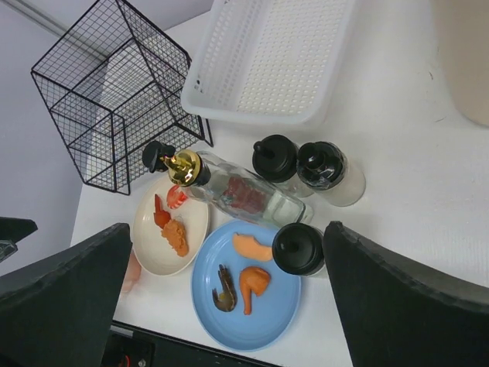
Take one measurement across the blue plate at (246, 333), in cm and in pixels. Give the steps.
True span ≈ 19.7 cm
Edges: (214, 231), (272, 342)
Span in the image = sqrt((272 - 214)^2 + (342 - 231)^2) = 125 px
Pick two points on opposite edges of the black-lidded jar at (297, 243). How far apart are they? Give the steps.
True span ≈ 6.1 cm
Edges: (296, 222), (300, 275)
Span in the image = sqrt((300 - 296)^2 + (275 - 222)^2) = 53 px
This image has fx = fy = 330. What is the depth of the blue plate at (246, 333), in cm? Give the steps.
Depth = focal length * true span / span in the image = 330 * 19.7 / 125 = 52.0 cm
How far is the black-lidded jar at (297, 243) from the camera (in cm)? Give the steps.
Depth = focal length * true span / span in the image = 330 * 6.1 / 53 = 38.0 cm
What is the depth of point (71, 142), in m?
0.924
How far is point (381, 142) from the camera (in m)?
0.477
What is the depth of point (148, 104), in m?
0.816
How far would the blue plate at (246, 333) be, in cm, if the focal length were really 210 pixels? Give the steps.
Depth = focal length * true span / span in the image = 210 * 19.7 / 125 = 33.1 cm
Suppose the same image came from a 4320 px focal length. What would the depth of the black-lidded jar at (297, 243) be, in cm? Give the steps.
Depth = focal length * true span / span in the image = 4320 * 6.1 / 53 = 497.2 cm
